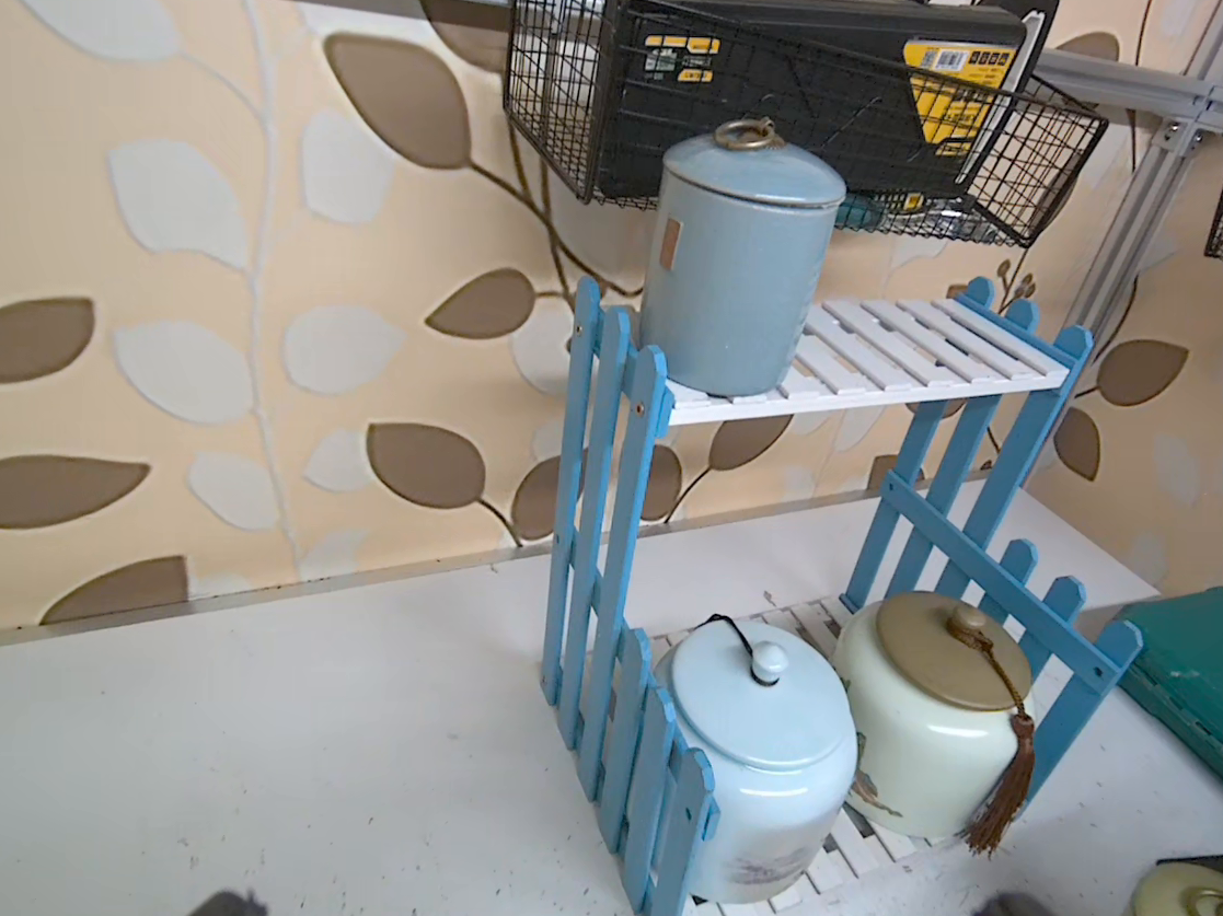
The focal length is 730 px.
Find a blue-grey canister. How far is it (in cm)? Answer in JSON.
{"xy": [747, 209], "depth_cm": 29.1}
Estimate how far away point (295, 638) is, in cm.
55.0
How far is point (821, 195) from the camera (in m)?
0.298
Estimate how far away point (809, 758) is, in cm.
36.9
